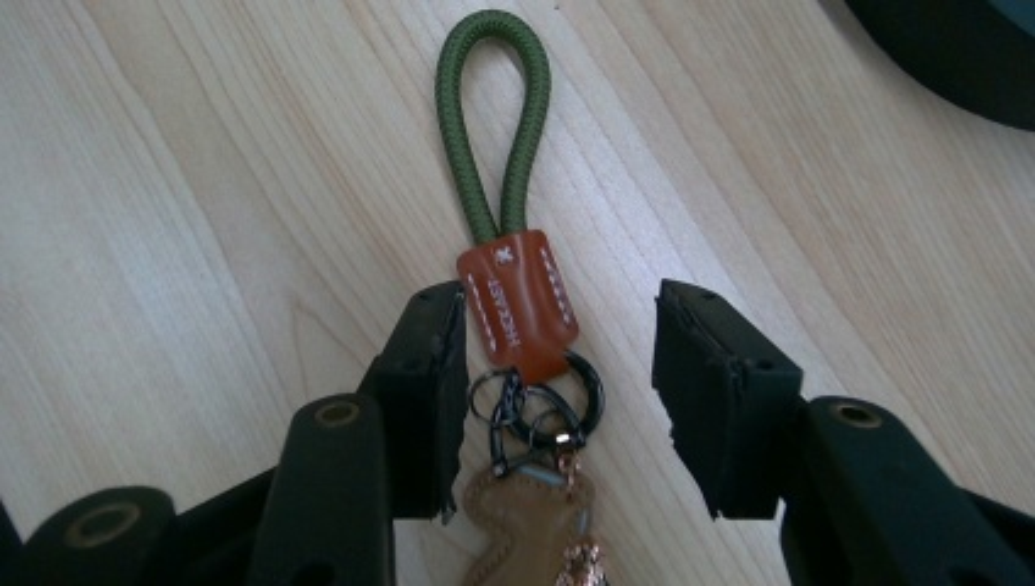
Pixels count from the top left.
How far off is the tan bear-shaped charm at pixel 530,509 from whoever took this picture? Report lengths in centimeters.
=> 14.1 centimeters
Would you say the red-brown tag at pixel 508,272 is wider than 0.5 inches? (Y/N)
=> Y
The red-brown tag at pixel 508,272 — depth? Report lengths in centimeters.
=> 13.9 centimeters
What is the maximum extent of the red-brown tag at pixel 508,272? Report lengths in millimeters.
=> 39 millimeters
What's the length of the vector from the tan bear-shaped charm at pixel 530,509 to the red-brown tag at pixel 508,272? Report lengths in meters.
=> 0.063 meters
